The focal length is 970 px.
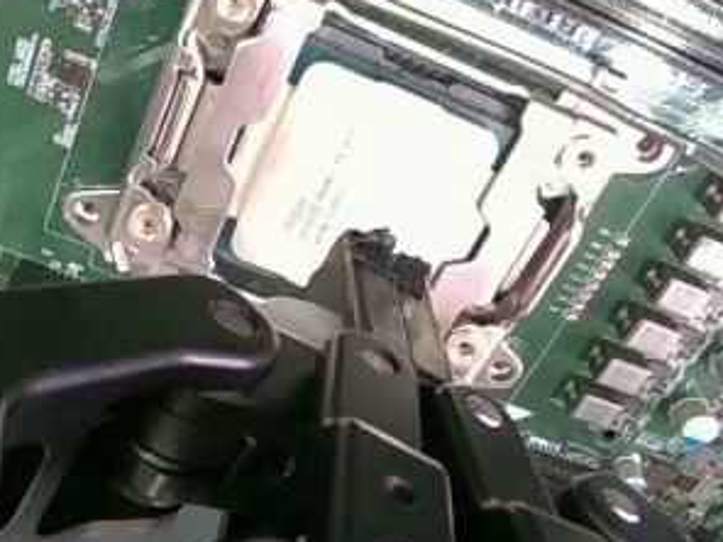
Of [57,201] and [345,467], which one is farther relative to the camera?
[57,201]

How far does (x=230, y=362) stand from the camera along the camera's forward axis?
106 millimetres

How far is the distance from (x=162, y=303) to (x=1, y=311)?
0.020 m

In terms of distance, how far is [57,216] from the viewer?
0.632ft

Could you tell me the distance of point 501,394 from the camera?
0.713 ft

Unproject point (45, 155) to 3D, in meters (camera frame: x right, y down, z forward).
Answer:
(-0.061, -0.022, 0.186)

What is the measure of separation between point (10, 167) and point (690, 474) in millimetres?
167

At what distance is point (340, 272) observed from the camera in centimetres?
15.8

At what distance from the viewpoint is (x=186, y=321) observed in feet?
0.353

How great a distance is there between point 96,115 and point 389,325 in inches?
2.98

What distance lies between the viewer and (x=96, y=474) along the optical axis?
0.108 m

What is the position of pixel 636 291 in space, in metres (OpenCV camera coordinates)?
(0.057, 0.005, 0.205)

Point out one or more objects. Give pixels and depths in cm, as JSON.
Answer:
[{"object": "cpu", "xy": [357, 167], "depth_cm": 18.1}]

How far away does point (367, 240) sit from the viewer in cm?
16.8

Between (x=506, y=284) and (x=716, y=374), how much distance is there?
0.175ft

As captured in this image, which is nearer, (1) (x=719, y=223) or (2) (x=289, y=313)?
(2) (x=289, y=313)

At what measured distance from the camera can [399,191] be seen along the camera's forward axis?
0.183 m

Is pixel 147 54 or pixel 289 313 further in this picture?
pixel 147 54
